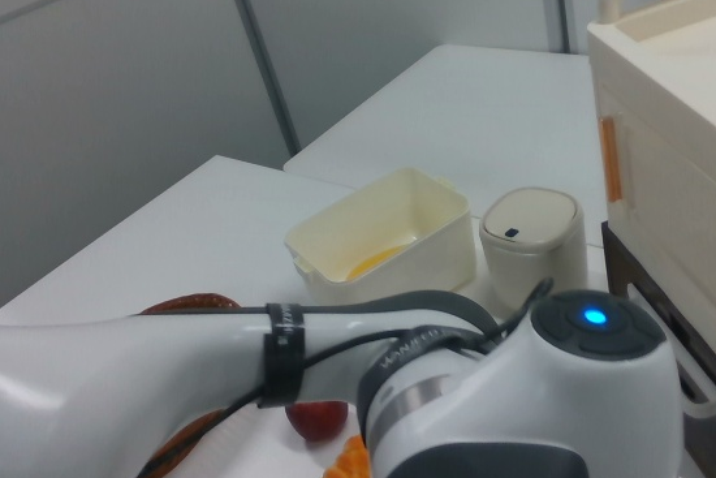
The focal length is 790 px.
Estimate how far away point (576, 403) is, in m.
0.40
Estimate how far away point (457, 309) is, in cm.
51.1
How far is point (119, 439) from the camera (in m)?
0.39
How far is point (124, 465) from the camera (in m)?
0.40
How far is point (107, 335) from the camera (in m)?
0.42
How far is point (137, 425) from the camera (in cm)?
40.2
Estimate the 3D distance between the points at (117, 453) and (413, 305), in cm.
19.8
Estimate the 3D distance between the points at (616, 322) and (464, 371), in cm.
9.1
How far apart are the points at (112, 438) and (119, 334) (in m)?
0.06
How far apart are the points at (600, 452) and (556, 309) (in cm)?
7.6
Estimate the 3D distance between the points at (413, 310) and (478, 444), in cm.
12.4
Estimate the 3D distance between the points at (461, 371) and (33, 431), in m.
0.22
